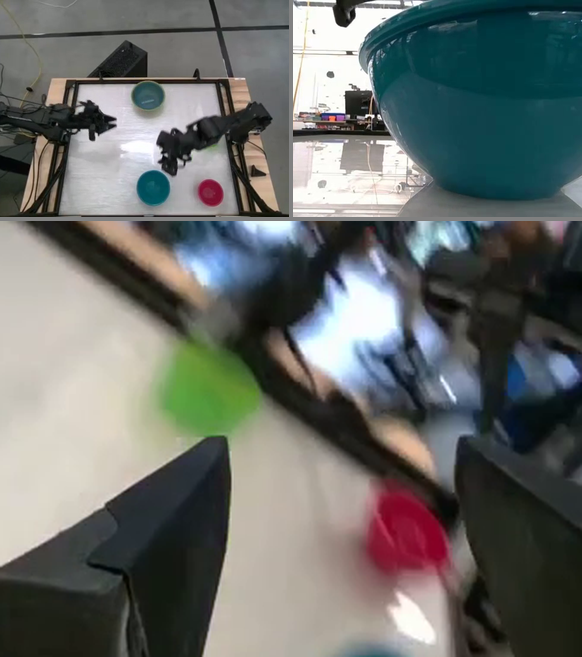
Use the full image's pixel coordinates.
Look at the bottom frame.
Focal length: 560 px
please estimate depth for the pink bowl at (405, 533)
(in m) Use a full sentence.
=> From where the picture was taken, the pink bowl at (405, 533) is about 0.680 m away.
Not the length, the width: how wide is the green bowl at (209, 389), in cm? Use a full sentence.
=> From the image, the width of the green bowl at (209, 389) is estimated at 12.8 cm.
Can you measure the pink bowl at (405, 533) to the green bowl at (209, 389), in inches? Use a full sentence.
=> distance from the pink bowl at (405, 533) to the green bowl at (209, 389) is roughly 11.6 in
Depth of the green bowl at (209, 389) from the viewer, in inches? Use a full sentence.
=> The range from the camera to the green bowl at (209, 389) is 26.0 in.
